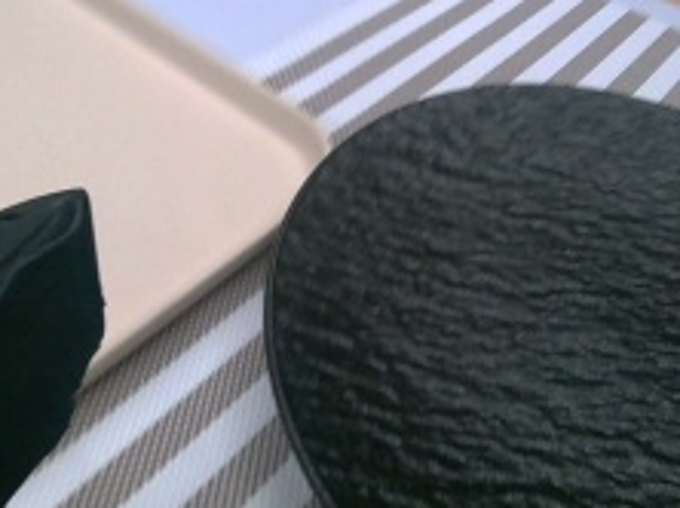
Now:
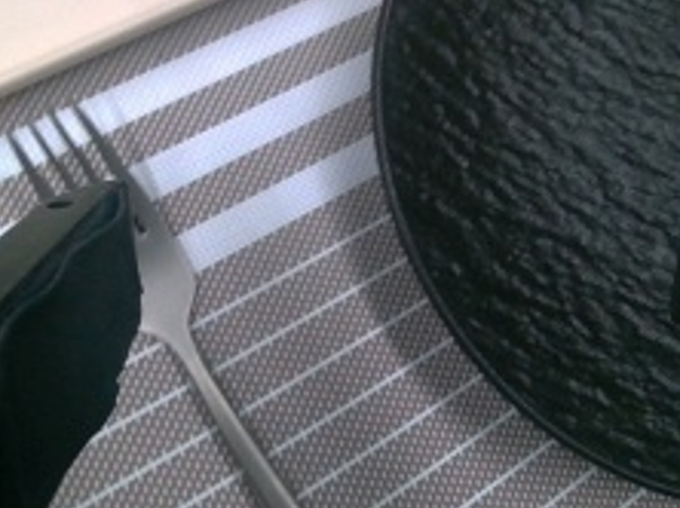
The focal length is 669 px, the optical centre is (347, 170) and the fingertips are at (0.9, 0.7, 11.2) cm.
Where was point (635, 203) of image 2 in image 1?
[589, 422]
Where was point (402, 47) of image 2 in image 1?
[294, 347]
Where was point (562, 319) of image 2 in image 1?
out of view
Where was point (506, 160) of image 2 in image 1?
[440, 424]
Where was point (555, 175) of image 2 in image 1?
[496, 422]
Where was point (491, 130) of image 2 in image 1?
[413, 398]
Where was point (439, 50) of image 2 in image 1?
[332, 340]
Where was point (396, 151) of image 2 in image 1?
[318, 451]
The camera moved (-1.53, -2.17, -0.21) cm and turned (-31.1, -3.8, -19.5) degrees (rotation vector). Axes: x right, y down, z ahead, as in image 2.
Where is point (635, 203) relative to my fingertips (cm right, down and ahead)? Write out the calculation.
In image 1: (589, 422)
Lens distortion: small
With the camera's turn undone = (589, 422) rotated by (31.1, 3.8, 19.5) degrees = (586, 125)
Shift in y = 125 - 203 = -78 px
Pixels from centre = 125 - 170 = -45 px
Depth = (focal length × move down - pixels from centre × move ahead) / shift = (669 × (-2.17) - (-45) × (-0.21)) / (-78) = (-1451.73 - 9.45) / (-78) = -1461.18 / (-78) = 18.7 cm
Right of the camera = (x - centre x) × depth / focal length = (635 - 347) × 18.7 / 669 = 8.1 cm
Down from the camera = (y - centre y) × depth / focal length = (203 - 170) × 18.7 / 669 = 0.9 cm
Offset = (right, down, depth) - fingertips = (8.1, 0.9, 18.7) - (0.9, 0.7, 11.2) = (7.2, 0.2, 7.5) cm
Would the fingertips close on that exact spot? no
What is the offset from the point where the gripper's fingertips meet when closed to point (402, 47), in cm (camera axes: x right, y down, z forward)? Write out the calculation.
In image 1: (294, 347)
Lens distortion: small
With the camera's turn undone = (294, 347) rotated by (31.1, 3.8, 19.5) degrees = (345, -39)
Shift in y = -39 - 47 = -86 px
Pixels from centre = -39 - 170 = -209 px
Depth = (focal length × move down - pixels from centre × move ahead) / shift = (669 × (-2.17) - (-209) × (-0.21)) / (-86) = (-1451.73 - 43.89) / (-86) = -1495.62 / (-86) = 17.4 cm
Right of the camera = (x - centre x) × depth / focal length = (402 - 347) × 17.4 / 669 = 1.4 cm
Down from the camera = (y - centre y) × depth / focal length = (47 - 170) × 17.4 / 669 = -3.2 cm
Offset = (right, down, depth) - fingertips = (1.4, -3.2, 17.4) - (0.9, 0.7, 11.2) = (0.5, -3.9, 6.2) cm
Would the fingertips close on that exact spot? no
